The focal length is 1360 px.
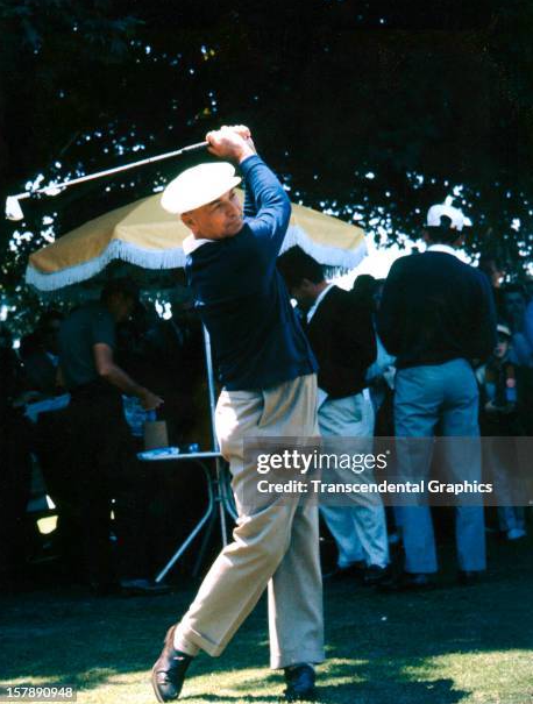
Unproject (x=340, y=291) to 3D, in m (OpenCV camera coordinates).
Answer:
(0.42, -0.34, 7.67)

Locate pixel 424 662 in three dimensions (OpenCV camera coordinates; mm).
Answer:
(604, 1191, 5211)

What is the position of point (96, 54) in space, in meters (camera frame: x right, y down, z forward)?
(-1.19, -2.09, 9.53)

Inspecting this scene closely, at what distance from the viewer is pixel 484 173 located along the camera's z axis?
12908mm

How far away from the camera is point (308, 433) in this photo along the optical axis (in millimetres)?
4785

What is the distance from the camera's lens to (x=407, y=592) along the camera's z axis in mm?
7219

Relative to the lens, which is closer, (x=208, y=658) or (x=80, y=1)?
(x=208, y=658)

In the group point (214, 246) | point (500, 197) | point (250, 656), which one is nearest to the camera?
point (214, 246)

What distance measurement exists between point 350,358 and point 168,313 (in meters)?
3.15

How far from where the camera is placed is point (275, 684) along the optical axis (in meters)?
4.94

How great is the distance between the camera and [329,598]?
7.21 meters

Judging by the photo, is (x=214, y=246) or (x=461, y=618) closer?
(x=214, y=246)

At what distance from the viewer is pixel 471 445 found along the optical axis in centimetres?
731

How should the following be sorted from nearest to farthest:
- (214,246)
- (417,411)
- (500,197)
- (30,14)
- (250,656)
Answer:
(214,246)
(250,656)
(417,411)
(30,14)
(500,197)

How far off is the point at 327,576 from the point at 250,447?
3479 millimetres

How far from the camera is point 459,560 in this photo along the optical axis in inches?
291

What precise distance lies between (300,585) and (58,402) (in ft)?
16.4

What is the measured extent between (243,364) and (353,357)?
9.61 ft

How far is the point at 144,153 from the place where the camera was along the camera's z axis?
12.8 metres

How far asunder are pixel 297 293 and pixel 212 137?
120 inches

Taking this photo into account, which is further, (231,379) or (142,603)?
(142,603)

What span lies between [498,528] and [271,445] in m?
5.28

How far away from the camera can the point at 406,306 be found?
7270mm
